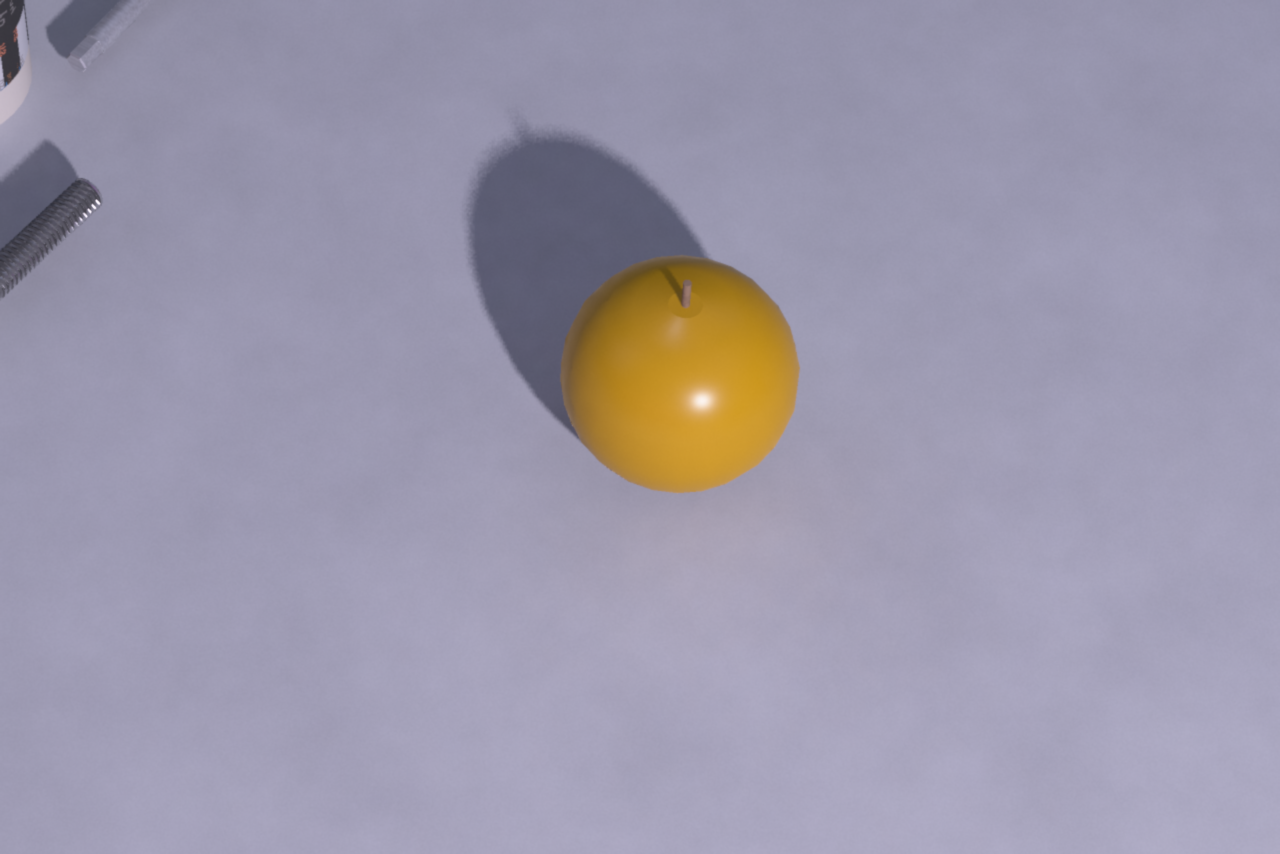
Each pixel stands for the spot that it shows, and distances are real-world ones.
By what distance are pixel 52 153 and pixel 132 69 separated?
0.04 metres

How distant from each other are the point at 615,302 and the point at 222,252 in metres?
0.15

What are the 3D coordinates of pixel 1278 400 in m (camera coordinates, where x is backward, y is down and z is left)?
(-1.259, -0.008, -0.203)

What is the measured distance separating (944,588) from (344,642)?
0.18 metres

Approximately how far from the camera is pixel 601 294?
3.938 ft

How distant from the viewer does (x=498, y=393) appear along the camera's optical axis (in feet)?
4.09

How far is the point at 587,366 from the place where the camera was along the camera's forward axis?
46.83 inches

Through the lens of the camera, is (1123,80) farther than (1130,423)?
Yes

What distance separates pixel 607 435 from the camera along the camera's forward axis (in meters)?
1.19

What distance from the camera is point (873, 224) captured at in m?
1.30

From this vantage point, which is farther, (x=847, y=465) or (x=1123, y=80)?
(x=1123, y=80)

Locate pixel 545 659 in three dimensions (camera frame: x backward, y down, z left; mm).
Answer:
(-1187, 70, 28)

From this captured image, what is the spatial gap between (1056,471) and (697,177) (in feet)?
0.53

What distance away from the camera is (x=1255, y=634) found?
3.948 ft

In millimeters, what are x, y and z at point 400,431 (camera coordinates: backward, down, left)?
(-1237, 1, 75)

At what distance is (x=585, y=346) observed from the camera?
119.1 cm

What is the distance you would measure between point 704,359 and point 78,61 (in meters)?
0.26

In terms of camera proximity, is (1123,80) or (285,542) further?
(1123,80)

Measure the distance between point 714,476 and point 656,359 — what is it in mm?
43

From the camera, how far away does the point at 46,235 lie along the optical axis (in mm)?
1255

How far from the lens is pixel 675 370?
117.7cm
